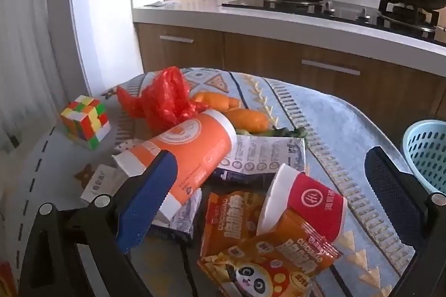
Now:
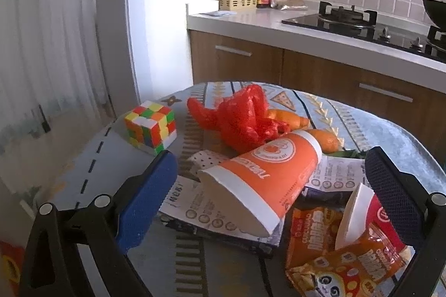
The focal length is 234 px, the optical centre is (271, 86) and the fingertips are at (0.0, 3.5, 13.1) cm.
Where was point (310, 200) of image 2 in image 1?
[230, 184]
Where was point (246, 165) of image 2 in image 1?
[148, 148]
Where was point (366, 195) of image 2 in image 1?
[288, 176]
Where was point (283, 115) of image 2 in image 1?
[210, 97]
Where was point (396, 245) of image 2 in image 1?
[326, 234]
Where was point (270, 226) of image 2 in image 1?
[168, 212]
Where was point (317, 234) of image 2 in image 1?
[235, 221]
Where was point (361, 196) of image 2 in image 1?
[281, 177]
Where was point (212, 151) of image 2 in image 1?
[140, 139]
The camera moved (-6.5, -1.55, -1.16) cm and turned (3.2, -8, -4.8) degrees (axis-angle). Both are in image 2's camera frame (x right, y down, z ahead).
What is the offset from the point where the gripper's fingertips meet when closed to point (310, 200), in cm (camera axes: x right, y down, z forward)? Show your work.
Same point in image 1: (230, 184)
Lens distortion: too large to triangulate
Depth ~ 24.6 cm
Right of the camera ~ 4.5 cm
Down from the camera ~ 13.2 cm
From the fingertips = (right, down, depth) - fingertips = (4.5, 13.2, 24.6) - (0.0, 3.5, 13.1) = (4.5, 9.7, 11.5) cm
Between the fingers? no
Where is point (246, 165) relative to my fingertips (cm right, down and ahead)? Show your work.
Same point in image 1: (148, 148)
Lens distortion: too large to triangulate
Depth ~ 20.4 cm
Right of the camera ~ -2.3 cm
Down from the camera ~ 7.2 cm
From the fingertips = (right, down, depth) - fingertips = (-2.3, 7.2, 20.4) - (0.0, 3.5, 13.1) = (-2.3, 3.7, 7.3) cm
Between the fingers? no
